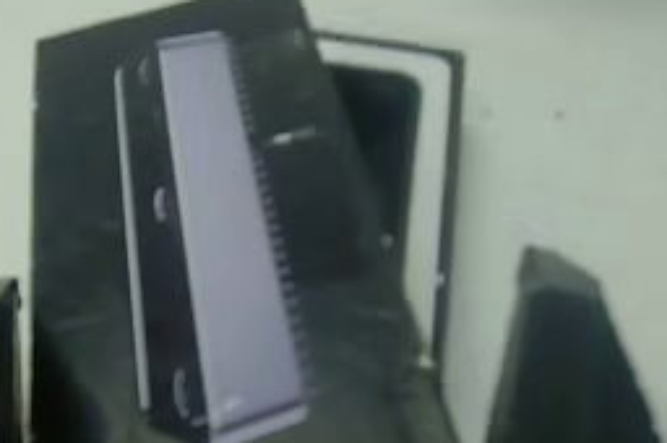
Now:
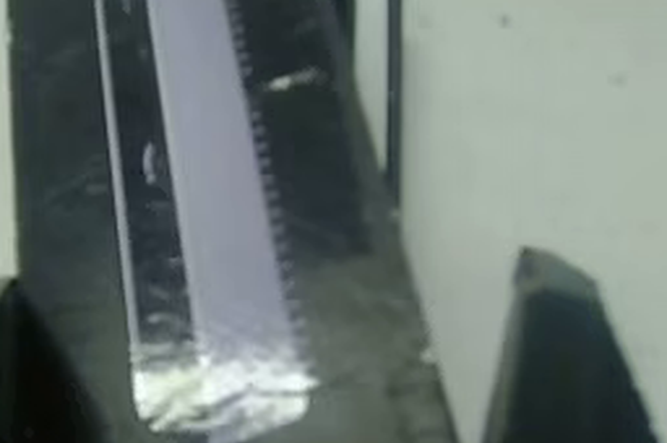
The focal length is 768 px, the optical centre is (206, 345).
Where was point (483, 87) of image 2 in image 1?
[533, 170]
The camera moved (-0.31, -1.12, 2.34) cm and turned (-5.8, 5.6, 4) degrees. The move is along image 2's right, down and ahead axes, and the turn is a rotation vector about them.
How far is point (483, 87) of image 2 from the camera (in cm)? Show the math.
Match in image 1: (533, 170)
Lens distortion: small
Without the rotation = (533, 170) rotated by (5.8, -5.6, -4) degrees = (440, 74)
Shift in x = 440 - 483 = -43 px
Pixels from centre = 440 - 206 = 234 px
Depth = (focal length * move right - pixels from centre * move ahead) / shift = (768 * (-0.31) - 234 * 2.34) / (-43) = (-238.08 - 547.56) / (-43) = -785.64 / (-43) = 18.3 cm
